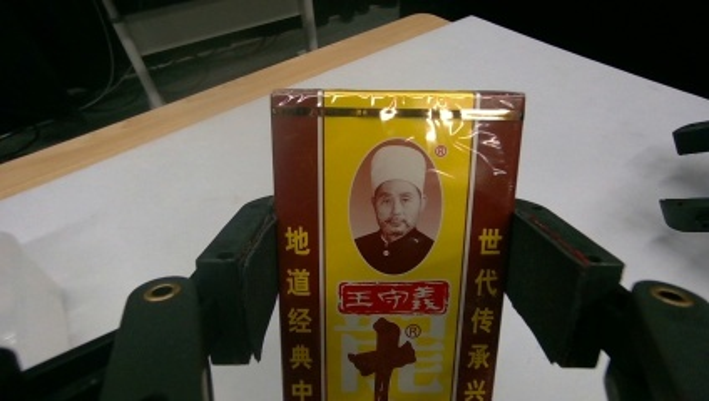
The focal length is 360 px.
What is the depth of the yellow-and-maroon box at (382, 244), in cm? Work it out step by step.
True size ≈ 5.5 cm
Opposite edges: (280, 244), (507, 244)
Apparent size = 507 - 280 = 227 px
Depth = focal length * true size / apparent size = 360 * 5.5 / 227 = 8.7 cm
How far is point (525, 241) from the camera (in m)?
0.082
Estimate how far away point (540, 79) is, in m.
0.387
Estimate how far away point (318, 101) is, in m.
0.080
